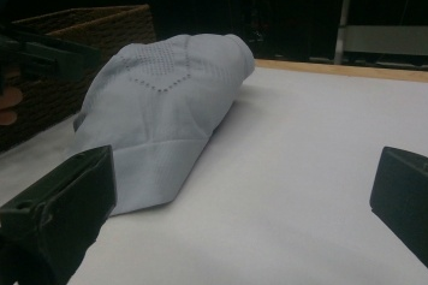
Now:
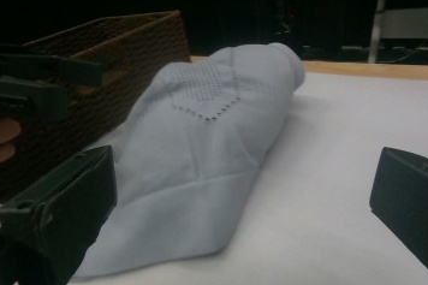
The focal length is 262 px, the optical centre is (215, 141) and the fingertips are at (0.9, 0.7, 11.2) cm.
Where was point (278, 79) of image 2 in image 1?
[227, 63]
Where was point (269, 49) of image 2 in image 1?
[223, 39]
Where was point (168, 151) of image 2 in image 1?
[122, 116]
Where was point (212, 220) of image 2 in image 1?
[159, 177]
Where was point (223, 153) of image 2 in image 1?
[172, 120]
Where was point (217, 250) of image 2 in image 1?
[162, 203]
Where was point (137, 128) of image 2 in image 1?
[96, 98]
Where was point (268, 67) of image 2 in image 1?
[219, 52]
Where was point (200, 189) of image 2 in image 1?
[149, 150]
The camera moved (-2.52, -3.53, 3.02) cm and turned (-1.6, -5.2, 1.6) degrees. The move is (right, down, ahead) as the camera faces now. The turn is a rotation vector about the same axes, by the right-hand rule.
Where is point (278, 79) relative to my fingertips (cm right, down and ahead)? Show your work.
Match in image 1: (227, 63)
Lens distortion: small
Corrected for the turn = (227, 63) rotated by (1.6, 5.2, -1.6) degrees = (249, 54)
Disparity in x = 249 - 278 = -29 px
Pixels from centre = 249 - 215 = 34 px
Depth = (focal length * move right - pixels from centre * move ahead) / disparity = (262 * (-2.52) - 34 * 3.02) / (-29) = (-660.24 - 102.68) / (-29) = -762.92 / (-29) = 26.3 cm
Right of the camera = (x - centre x) * depth / focal length = (278 - 215) * 26.3 / 262 = 6.3 cm
Down from the camera = (y - centre y) * depth / focal length = (79 - 141) * 26.3 / 262 = -6.2 cm
Offset = (right, down, depth) - fingertips = (6.3, -6.2, 26.3) - (0.9, 0.7, 11.2) = (5.4, -6.9, 15.1) cm
Between the fingers? no
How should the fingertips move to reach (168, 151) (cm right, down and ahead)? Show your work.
Match in image 1: (122, 116)
Lens distortion: small
Corrected for the turn = (122, 116) rotated by (1.6, 5.2, -1.6) degrees = (147, 112)
Disparity in y = 112 - 151 = -39 px
Pixels from centre = 112 - 141 = -29 px
Depth = (focal length * move down - pixels from centre * move ahead) / disparity = (262 * (-3.53) - (-29) * 3.02) / (-39) = (-924.86 - (-87.58)) / (-39) = -837.28 / (-39) = 21.5 cm
Right of the camera = (x - centre x) * depth / focal length = (168 - 215) * 21.5 / 262 = -3.9 cm
Down from the camera = (y - centre y) * depth / focal length = (151 - 141) * 21.5 / 262 = 0.8 cm
Offset = (right, down, depth) - fingertips = (-3.9, 0.8, 21.5) - (0.9, 0.7, 11.2) = (-4.8, 0.1, 10.3) cm
Between the fingers? no
